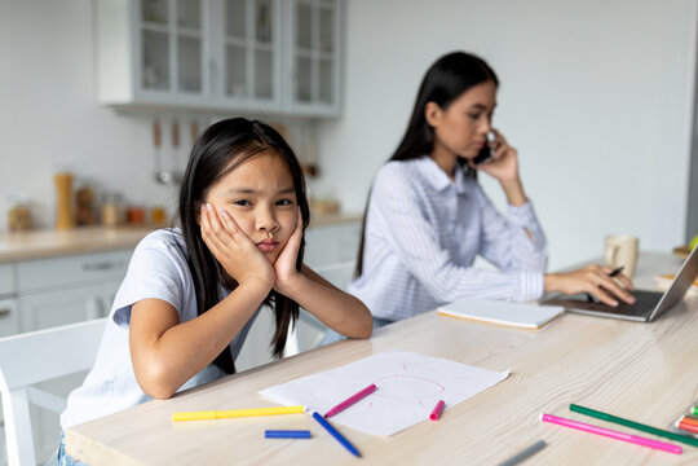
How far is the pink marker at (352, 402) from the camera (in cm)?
75.6
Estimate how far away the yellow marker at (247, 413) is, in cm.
71.3
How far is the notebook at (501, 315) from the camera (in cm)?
124.5
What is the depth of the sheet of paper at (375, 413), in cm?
81.2
